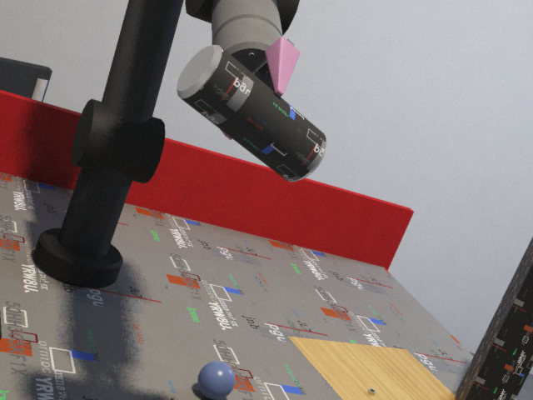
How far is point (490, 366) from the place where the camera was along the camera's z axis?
3.297 ft

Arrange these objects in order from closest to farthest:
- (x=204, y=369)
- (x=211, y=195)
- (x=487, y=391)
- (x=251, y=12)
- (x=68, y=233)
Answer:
(x=251, y=12), (x=204, y=369), (x=487, y=391), (x=68, y=233), (x=211, y=195)

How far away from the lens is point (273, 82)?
693 millimetres

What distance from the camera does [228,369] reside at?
3.050ft

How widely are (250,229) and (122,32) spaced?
59.5 cm

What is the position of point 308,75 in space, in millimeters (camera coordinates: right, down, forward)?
(179, -531, 3515)

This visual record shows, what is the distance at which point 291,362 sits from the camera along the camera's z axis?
3.628 ft

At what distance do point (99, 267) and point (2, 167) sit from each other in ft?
1.297

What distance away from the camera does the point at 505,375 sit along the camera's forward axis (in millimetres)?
1001

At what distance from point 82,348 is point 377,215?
0.844m

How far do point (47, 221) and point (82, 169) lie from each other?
212mm

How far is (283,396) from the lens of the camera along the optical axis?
3.311ft

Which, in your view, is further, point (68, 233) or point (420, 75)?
point (420, 75)

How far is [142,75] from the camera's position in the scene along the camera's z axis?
1.052 meters

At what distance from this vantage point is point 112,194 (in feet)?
3.520

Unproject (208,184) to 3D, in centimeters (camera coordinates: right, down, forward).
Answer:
(-10.6, -2.8, 150.7)

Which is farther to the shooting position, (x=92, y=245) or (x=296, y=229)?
(x=296, y=229)
